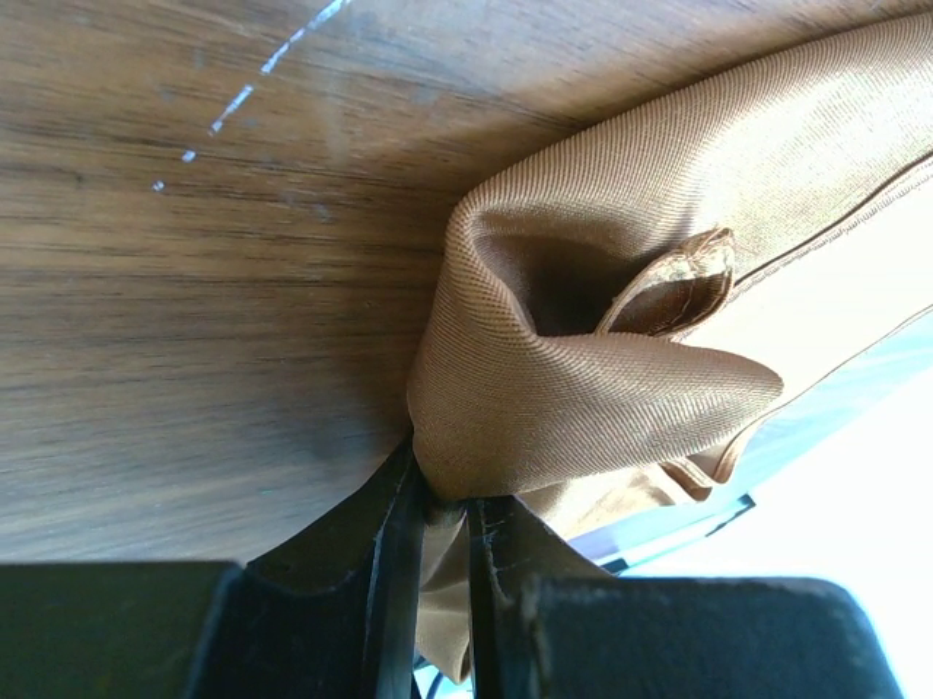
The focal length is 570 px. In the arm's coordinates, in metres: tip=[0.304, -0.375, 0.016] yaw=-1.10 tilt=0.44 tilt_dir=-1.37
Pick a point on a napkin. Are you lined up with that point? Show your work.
Napkin: pixel (583, 395)
Where the gripper would land: (438, 434)
Gap right in the image ≈ 0.015 m
Gap up in the image ≈ 0.058 m
Image right, in the arm's axes = (cos(yaw), sin(yaw)) = (cos(-1.10), sin(-1.10)) = (0.454, -0.891)
Image up, in the arm's axes = (-sin(yaw), cos(yaw)) = (0.891, 0.454)
Move = gap right × image right + gap up × image up = 0.015 × (0.454, -0.891) + 0.058 × (0.891, 0.454) = (0.058, 0.013) m
Target = tip + move = (0.304, -0.375) + (0.058, 0.013) = (0.362, -0.362) m
Length of the move = √(0.058² + 0.013²) = 0.059 m
Lined up (within 0.02 m)? 0.059 ≥ 0.02, so no
